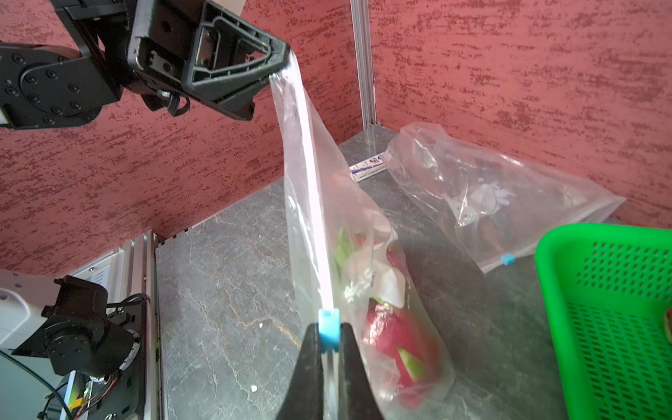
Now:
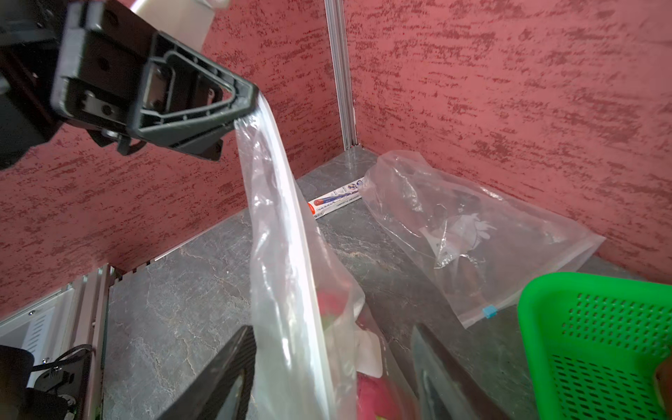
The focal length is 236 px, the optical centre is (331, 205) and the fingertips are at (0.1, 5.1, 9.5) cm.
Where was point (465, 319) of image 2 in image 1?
[484, 266]
